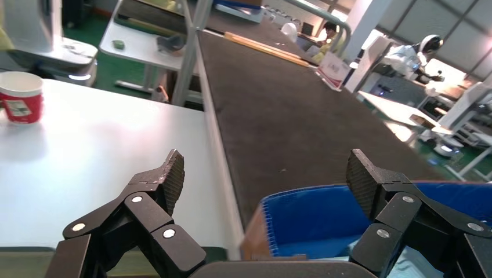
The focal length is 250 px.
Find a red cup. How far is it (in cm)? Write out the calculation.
Pixel: (20, 98)
Opposite edges: (21, 72), (21, 123)
Size in pixels = 123 - 72 = 51 px
Actual size ≈ 11.3 cm
Depth = focal length × actual size / size in pixels = 250 × 11.3 / 51 = 55.4 cm
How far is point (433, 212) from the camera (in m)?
0.095
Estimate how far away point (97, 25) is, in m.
2.884
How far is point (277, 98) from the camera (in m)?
0.703
